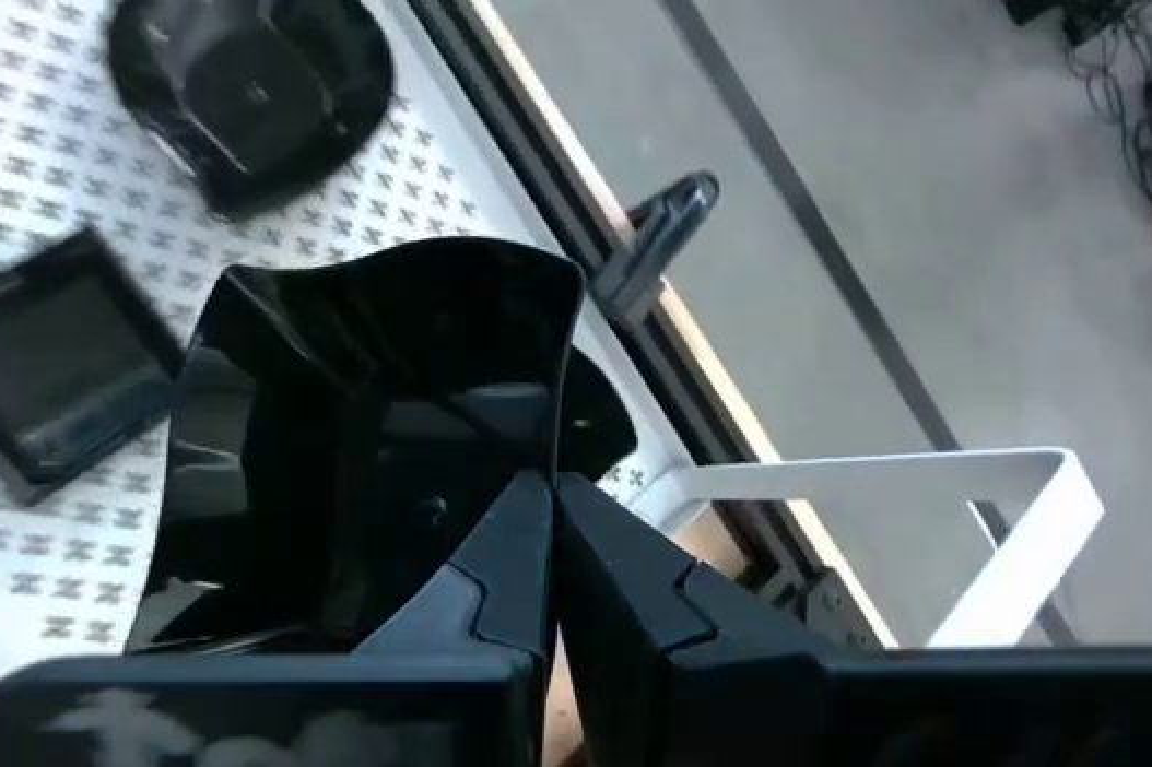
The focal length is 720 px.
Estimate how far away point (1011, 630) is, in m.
0.138
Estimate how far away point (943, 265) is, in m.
1.678
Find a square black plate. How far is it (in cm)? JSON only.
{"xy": [46, 357], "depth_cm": 21.0}
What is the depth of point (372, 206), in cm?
26.5
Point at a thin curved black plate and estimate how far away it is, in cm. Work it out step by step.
Pixel: (254, 90)
Opposite edges: (130, 109), (385, 109)
Size in pixels = 385 − 130 = 255 px
Actual size ≈ 8.0 cm
Distance = focal length × actual size / size in pixels = 720 × 8.0 / 255 = 22.6 cm
